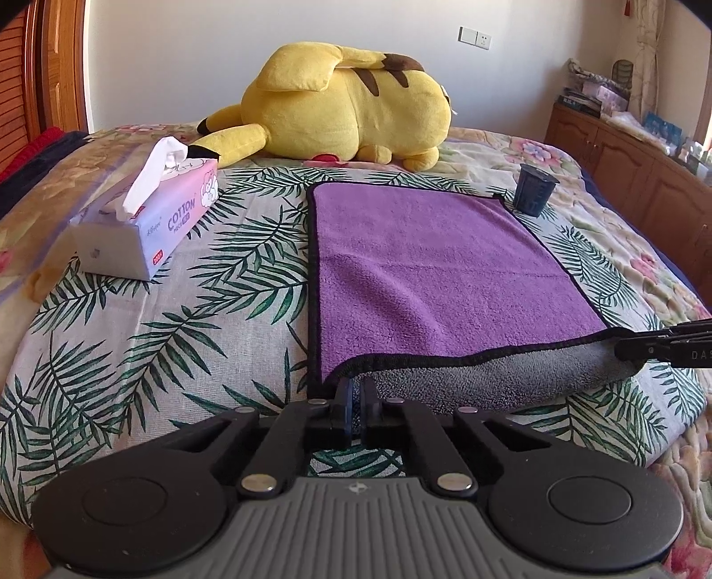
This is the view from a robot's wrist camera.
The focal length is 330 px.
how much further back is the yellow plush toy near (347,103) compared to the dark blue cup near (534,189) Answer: 6.2 cm
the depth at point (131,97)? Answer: 102.9 cm
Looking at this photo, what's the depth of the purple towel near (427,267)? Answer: 27.7 cm
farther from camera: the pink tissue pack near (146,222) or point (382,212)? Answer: point (382,212)
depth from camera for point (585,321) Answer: 25.6 cm
